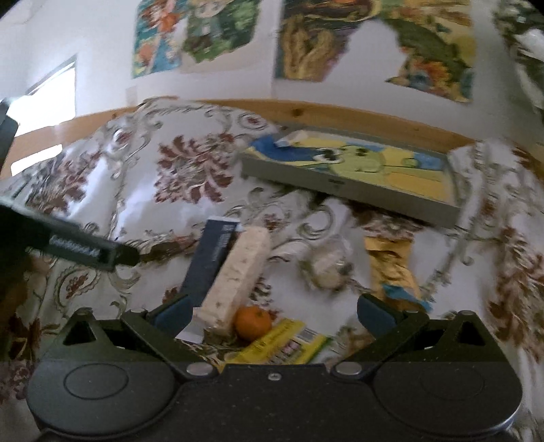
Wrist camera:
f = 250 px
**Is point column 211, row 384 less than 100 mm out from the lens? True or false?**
true

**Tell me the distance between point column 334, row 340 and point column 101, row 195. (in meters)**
0.403 m

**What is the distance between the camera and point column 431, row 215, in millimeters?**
293 mm

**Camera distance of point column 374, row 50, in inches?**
18.6 in

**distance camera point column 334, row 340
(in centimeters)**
22.9 cm

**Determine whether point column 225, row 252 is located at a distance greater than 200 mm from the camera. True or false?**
true

